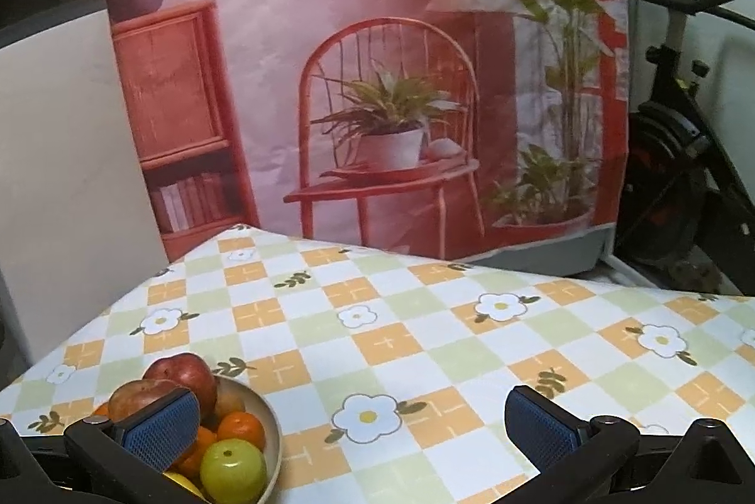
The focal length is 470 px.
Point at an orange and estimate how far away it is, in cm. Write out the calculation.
Pixel: (239, 423)
Opposite edges: (219, 423), (265, 434)
Apparent span = sqrt((265 - 219)**2 + (434 - 423)**2) = 47 px
Real span ~ 3.5 cm
Depth = focal length * real span / apparent span = 470 * 3.5 / 47 = 35.0 cm
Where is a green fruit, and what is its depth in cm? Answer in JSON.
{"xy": [232, 469], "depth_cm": 28.3}
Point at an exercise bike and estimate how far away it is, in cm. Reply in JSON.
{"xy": [686, 199], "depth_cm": 104.7}
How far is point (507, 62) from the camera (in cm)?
95.1
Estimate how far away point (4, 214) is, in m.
1.03
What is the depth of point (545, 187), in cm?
112.8
